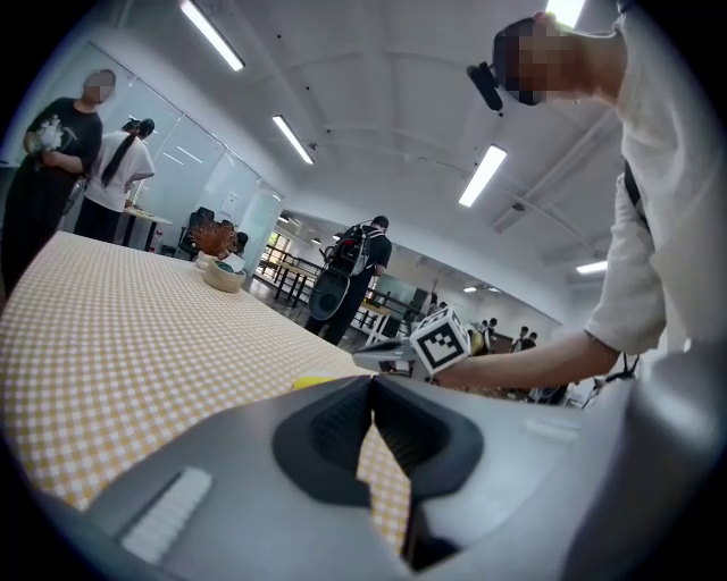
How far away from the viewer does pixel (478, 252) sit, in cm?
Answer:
331.3 cm.
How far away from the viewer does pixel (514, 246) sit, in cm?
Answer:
316.0 cm.
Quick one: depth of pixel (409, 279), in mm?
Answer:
4908 mm.
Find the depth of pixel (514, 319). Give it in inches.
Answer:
166.1 in.
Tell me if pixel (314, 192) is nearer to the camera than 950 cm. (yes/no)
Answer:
Yes.
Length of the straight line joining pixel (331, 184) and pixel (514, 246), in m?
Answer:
4.735 m.
